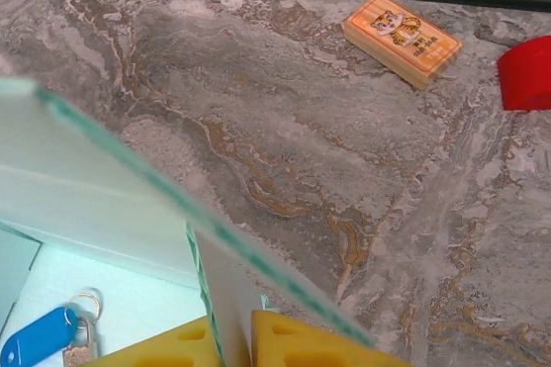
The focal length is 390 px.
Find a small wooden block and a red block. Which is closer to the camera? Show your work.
Small wooden block: pixel (403, 41), depth ≈ 21.4 cm
Red block: pixel (525, 65), depth ≈ 19.4 cm
Comparison: 19.4 < 21.4
Answer: red block
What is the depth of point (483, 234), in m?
0.183
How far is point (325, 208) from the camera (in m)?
0.204
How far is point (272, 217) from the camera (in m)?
0.209
